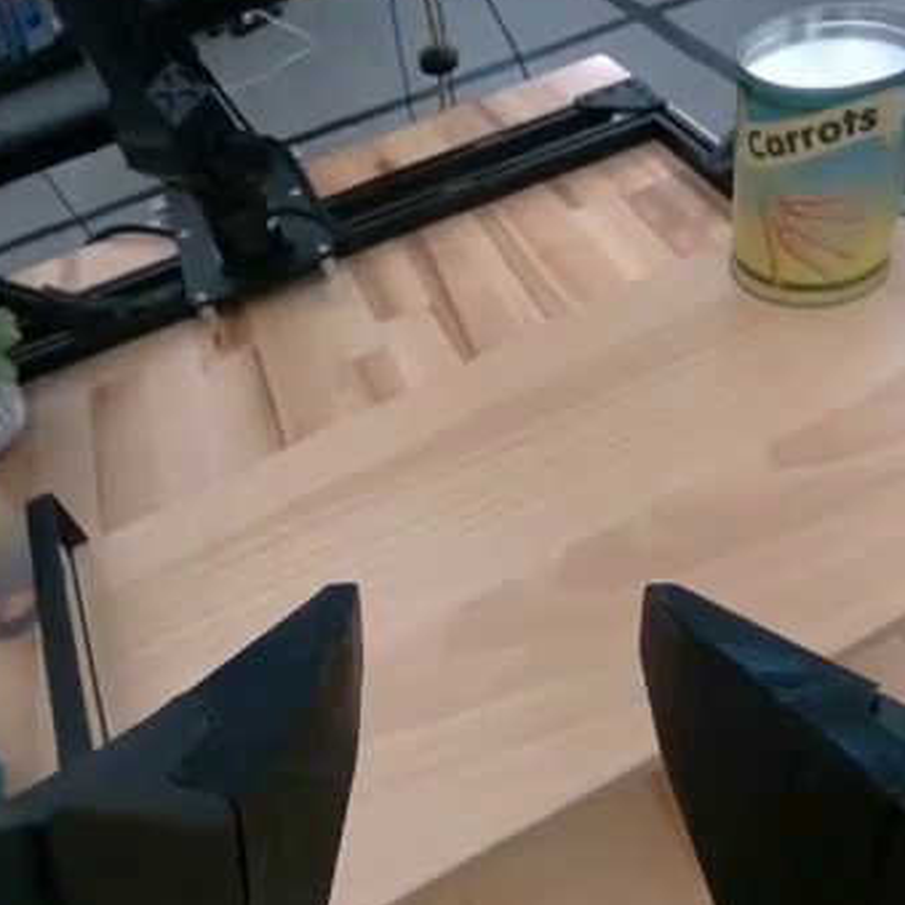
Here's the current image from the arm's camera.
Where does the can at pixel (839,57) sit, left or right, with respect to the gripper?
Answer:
Right
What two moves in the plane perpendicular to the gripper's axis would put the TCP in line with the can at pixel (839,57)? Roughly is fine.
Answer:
14 centimeters right / 9 centimeters up
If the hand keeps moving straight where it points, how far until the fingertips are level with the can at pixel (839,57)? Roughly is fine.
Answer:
Approx. 26 centimeters
